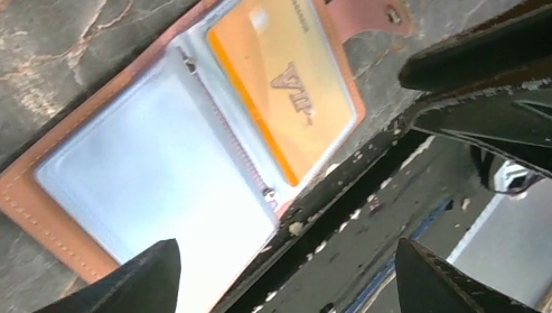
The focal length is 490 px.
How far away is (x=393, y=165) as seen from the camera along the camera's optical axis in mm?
314

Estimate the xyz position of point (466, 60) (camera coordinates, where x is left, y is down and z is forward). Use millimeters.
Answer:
(-70, -35, 177)

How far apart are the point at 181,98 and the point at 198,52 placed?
19 millimetres

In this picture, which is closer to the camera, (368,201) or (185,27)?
(185,27)

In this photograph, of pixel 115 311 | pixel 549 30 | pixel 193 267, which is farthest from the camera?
pixel 193 267

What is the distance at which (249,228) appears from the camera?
21.8cm

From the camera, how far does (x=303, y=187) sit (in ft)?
0.783

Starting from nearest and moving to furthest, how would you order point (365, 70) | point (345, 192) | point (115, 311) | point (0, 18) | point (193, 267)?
point (115, 311) → point (0, 18) → point (193, 267) → point (365, 70) → point (345, 192)

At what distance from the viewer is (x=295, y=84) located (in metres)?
0.223

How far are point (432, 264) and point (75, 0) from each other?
0.440ft

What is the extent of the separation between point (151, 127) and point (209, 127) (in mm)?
26

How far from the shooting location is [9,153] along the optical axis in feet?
0.501

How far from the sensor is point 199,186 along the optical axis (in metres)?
0.197

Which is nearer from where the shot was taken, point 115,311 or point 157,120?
point 115,311

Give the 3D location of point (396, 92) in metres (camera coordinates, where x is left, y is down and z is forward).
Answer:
(-0.074, -0.039, 0.299)

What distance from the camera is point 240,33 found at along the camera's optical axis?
198 millimetres

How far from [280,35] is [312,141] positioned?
54mm

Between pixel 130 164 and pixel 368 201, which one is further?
pixel 368 201

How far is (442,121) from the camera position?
0.578 ft

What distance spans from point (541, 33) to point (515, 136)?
0.122 feet

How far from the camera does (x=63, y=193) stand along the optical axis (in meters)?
0.158

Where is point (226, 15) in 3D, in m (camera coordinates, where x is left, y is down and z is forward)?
(0.019, -0.054, 0.192)
